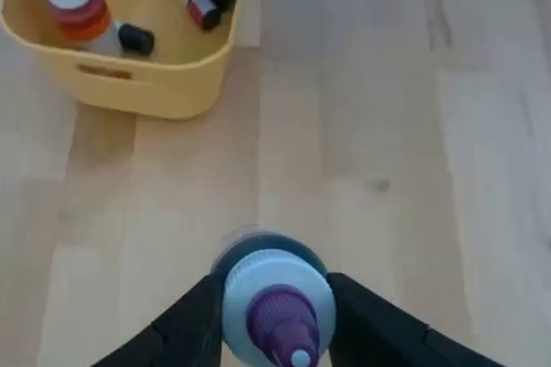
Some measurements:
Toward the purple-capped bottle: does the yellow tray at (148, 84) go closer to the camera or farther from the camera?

closer

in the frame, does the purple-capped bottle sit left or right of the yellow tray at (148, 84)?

right

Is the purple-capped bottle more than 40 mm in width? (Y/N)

N

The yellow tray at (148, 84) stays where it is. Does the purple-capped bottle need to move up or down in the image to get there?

up

